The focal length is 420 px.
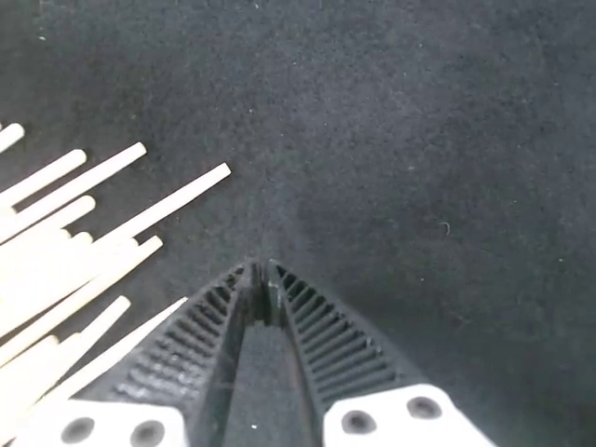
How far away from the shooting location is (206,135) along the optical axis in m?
0.162

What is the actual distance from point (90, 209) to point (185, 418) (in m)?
0.110

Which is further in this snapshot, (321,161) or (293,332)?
(321,161)

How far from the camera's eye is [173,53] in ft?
0.551

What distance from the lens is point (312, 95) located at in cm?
16.0

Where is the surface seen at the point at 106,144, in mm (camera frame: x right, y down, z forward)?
(-72, -28, 165)

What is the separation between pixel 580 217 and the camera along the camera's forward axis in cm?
14.6

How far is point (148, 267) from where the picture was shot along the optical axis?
6.17 inches

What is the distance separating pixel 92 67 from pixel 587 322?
20.4cm

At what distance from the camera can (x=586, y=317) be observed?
141 mm

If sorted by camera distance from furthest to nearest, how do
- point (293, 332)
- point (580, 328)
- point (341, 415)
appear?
point (580, 328)
point (293, 332)
point (341, 415)

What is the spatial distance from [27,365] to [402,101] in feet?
0.553

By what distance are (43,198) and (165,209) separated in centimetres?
4.8

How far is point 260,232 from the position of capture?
0.155 m

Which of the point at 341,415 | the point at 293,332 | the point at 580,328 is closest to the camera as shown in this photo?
the point at 341,415

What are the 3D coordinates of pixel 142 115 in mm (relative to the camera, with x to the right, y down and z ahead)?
(-58, -40, 166)

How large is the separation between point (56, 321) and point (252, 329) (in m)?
0.073

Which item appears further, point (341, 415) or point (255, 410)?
point (255, 410)

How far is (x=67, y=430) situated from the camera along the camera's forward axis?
2.84 inches

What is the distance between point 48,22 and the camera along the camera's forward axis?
0.574 ft

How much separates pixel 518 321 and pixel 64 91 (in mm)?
190

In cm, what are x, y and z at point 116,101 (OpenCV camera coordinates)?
(-6.9, -4.6, 16.7)
